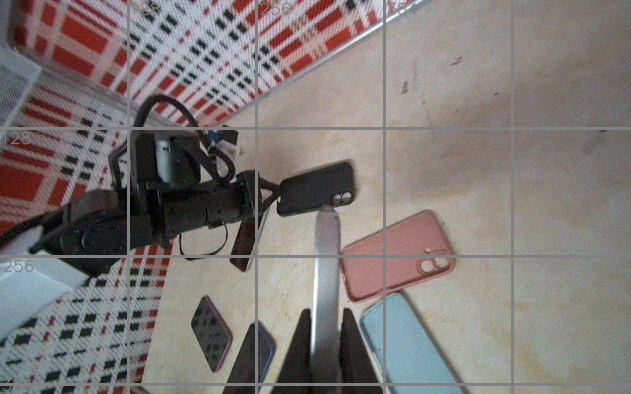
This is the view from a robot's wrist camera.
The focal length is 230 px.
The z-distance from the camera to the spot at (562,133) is twenty-four centimetres.
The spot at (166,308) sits sixty-five centimetres from the camera.
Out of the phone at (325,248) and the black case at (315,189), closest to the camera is the phone.
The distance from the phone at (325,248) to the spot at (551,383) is twenty-nine centimetres.
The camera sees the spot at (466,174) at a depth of twenty-eight centimetres.
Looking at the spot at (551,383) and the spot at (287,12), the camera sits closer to the spot at (551,383).
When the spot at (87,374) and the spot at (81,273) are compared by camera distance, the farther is the spot at (87,374).
